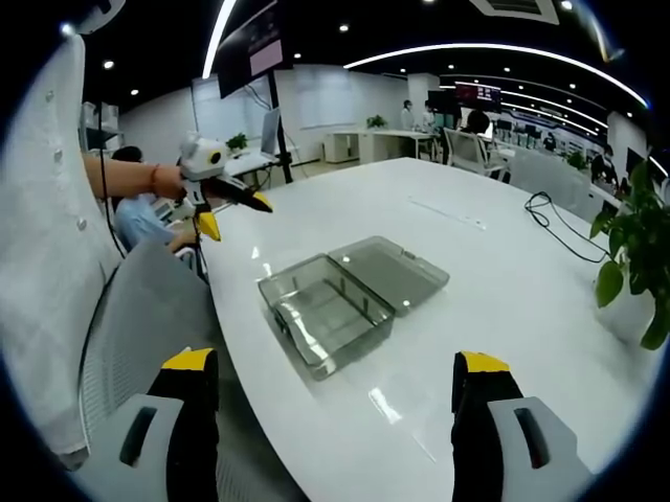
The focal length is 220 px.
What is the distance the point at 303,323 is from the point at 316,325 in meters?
0.020

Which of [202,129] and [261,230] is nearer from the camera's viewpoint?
[261,230]

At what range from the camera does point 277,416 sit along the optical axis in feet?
0.596

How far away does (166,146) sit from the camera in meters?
3.249

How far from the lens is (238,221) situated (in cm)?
61.8

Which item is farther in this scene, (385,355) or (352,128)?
(352,128)

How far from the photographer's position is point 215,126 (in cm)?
363.8

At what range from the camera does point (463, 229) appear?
1.497 ft

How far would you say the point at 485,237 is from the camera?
0.421 m

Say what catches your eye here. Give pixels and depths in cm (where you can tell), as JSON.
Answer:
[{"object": "box", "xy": [351, 294], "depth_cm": 31.0}, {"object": "mesh chair", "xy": [148, 303]}]

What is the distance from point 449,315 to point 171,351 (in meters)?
0.377

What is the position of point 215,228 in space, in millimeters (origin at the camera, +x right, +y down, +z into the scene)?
(-162, -37, 266)

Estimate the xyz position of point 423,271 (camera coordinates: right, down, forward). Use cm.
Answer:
(13.4, 2.4, 32.0)

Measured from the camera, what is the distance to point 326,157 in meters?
4.729

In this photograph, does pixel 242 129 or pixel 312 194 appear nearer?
pixel 312 194

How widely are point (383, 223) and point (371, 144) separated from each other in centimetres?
367.3

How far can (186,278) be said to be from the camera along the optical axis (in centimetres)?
33.6

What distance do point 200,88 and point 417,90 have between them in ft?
17.278
